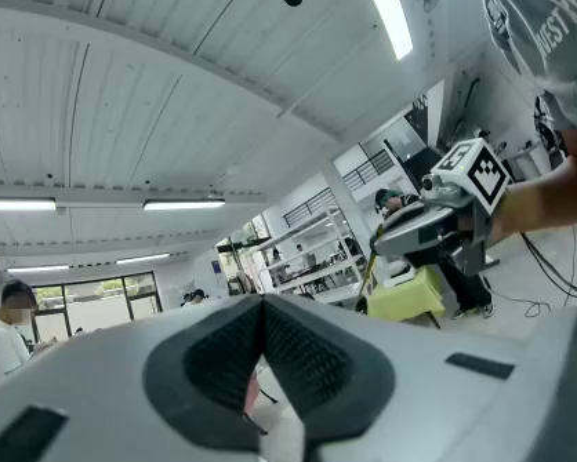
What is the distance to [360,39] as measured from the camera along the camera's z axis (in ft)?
4.96

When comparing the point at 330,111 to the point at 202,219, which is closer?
the point at 330,111

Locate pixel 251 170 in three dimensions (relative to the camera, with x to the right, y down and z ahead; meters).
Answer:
(-0.562, -0.941, 3.101)

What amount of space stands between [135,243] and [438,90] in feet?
21.57

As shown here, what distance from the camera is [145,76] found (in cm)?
103.2

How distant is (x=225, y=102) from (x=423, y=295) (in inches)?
101.60

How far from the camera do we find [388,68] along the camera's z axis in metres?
2.08

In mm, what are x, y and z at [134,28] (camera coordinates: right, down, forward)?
(-908, -1205, 680)

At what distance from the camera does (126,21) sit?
61.1cm

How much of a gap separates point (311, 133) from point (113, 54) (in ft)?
7.24

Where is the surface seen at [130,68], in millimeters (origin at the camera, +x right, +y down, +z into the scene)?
(-1073, -1096, 909)

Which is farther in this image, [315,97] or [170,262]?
[170,262]

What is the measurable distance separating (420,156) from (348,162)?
2885 mm

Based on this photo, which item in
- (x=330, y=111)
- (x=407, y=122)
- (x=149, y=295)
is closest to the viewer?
(x=330, y=111)

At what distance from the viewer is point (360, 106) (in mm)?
2671

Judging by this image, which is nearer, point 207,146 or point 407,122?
point 207,146

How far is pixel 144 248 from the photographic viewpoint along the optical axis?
3.76 meters

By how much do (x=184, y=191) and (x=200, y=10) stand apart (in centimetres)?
238.9

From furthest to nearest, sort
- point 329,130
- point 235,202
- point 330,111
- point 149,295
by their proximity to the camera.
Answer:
1. point 149,295
2. point 235,202
3. point 329,130
4. point 330,111

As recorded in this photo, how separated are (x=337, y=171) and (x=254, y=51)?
231.9cm

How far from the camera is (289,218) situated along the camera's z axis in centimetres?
717.4

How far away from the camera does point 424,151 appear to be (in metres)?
7.08

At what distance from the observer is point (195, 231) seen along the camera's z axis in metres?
4.59
